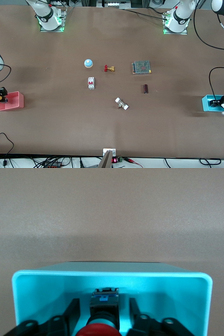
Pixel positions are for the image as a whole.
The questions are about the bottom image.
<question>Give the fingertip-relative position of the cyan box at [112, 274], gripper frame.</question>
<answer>1.0 cm to the right, 5.4 cm up, 6.8 cm back</answer>
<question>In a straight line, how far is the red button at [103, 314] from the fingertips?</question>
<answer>approximately 5.6 cm</answer>
